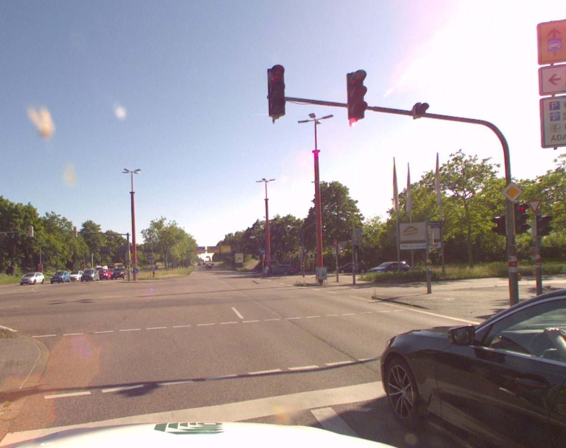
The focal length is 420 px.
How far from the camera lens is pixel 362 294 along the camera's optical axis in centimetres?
2149

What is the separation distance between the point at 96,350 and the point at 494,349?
6.47 metres

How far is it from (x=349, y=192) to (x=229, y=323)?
6331cm

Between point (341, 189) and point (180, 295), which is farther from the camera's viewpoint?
point (341, 189)

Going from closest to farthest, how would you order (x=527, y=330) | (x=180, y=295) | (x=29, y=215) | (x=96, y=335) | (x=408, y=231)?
1. (x=527, y=330)
2. (x=96, y=335)
3. (x=180, y=295)
4. (x=408, y=231)
5. (x=29, y=215)

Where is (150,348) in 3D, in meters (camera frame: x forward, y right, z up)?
(7.45, -2.53, -2.34)

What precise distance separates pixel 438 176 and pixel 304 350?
33017 millimetres

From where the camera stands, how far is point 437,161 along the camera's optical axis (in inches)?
1505

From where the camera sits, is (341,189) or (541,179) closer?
(541,179)

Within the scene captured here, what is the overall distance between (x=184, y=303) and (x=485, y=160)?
1296 inches

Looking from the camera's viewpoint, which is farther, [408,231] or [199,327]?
[408,231]

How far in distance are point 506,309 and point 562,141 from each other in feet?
32.1

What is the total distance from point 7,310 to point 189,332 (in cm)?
907

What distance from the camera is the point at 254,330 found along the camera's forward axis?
9967mm

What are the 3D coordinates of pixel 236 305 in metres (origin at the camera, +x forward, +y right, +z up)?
(16.11, -1.88, -3.12)

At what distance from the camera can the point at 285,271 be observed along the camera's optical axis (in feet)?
199

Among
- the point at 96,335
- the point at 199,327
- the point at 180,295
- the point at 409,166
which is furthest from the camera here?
the point at 409,166

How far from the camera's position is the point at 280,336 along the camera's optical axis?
9178mm

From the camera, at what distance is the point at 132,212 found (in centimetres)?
4575

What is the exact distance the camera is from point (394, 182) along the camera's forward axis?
38.4 m

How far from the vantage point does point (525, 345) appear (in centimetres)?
336

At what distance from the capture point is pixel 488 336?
3385 mm

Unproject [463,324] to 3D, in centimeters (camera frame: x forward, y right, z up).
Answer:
(338, 126, -74)
